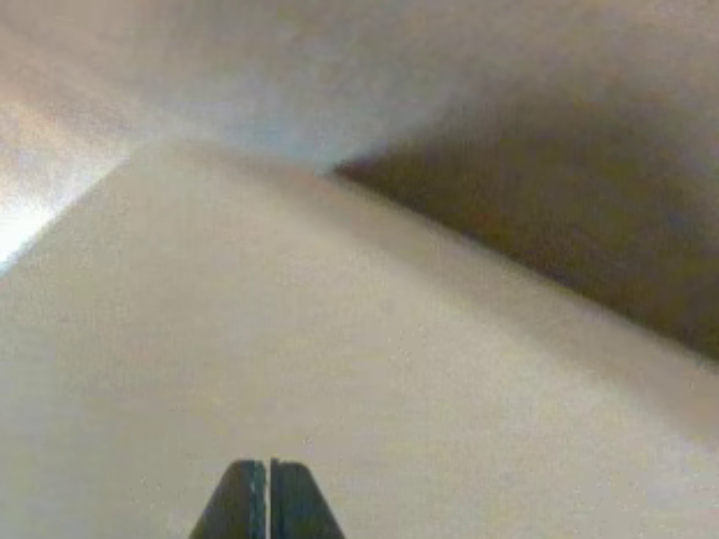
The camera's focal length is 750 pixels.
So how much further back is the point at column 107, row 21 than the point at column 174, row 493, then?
21.0 centimeters
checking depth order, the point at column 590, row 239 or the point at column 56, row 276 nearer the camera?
The point at column 56, row 276
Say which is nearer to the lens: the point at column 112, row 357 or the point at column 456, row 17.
The point at column 112, row 357
